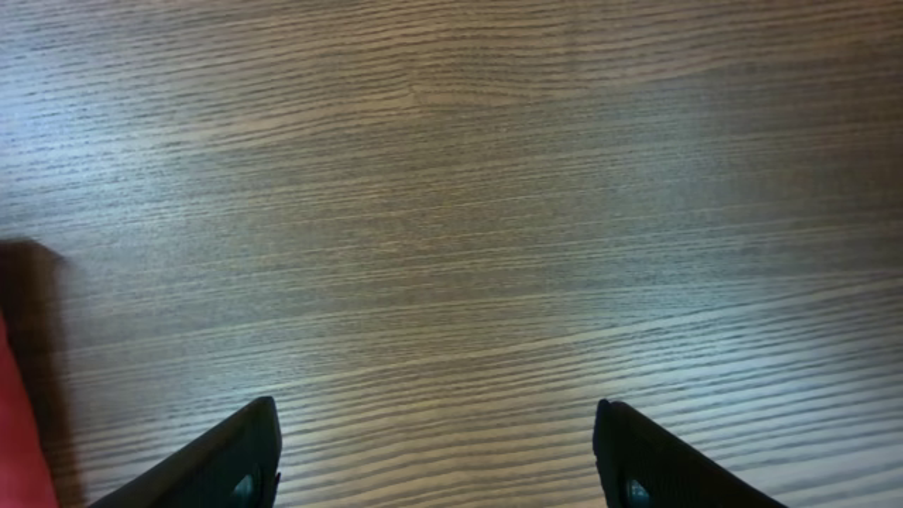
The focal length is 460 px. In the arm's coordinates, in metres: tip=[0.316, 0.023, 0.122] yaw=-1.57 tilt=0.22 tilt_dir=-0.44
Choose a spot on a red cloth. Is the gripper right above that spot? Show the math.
Red cloth: pixel (26, 486)
Where the gripper would land: (422, 262)
Gap right in the picture ≈ -0.191 m
Gap up in the picture ≈ -0.104 m
Picture right, in the arm's axes = (cos(yaw), sin(yaw)) = (cos(-1.57), sin(-1.57)) = (0.001, -1.000)
Picture up, in the arm's axes = (-sin(yaw), cos(yaw)) = (1.000, 0.001)
Move = gap right × picture right + gap up × picture up = -0.191 × (0.001, -1.000) + (-0.104) × (1.000, 0.001) = (-0.104, 0.191) m
Goal = tip + move = (0.316, 0.023) + (-0.104, 0.191) = (0.212, 0.214) m
Length of the move = √((-0.104)² + 0.191²) = 0.217 m
Lined up (within 0.02 m)? 0.217 ≥ 0.02, so no
